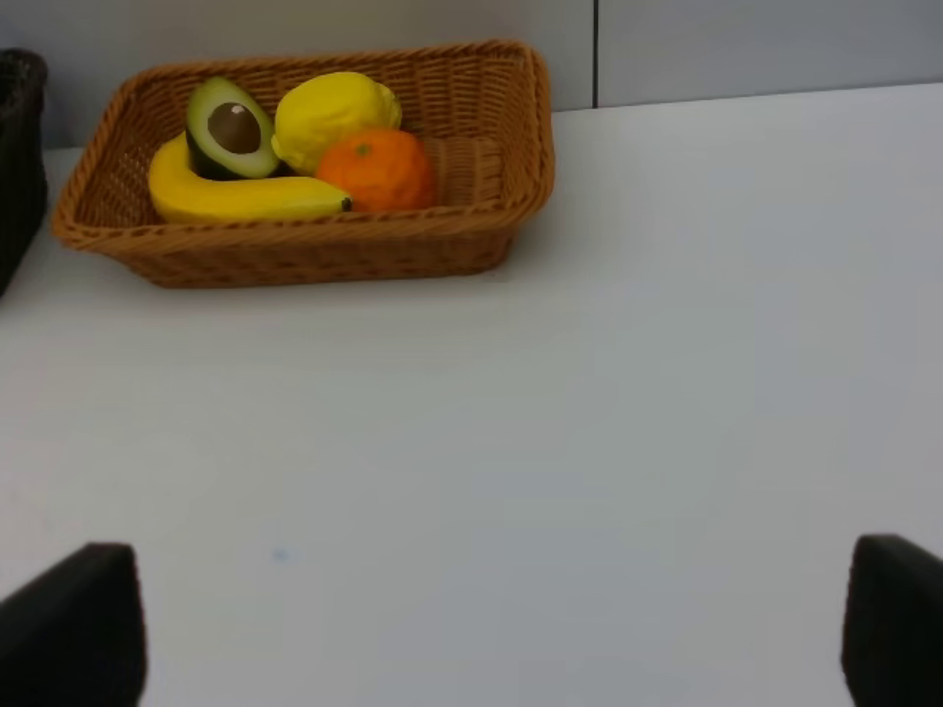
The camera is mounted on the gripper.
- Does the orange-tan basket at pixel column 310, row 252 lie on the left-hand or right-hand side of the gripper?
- left
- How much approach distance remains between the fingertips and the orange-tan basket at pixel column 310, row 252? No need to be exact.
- 0.41 metres
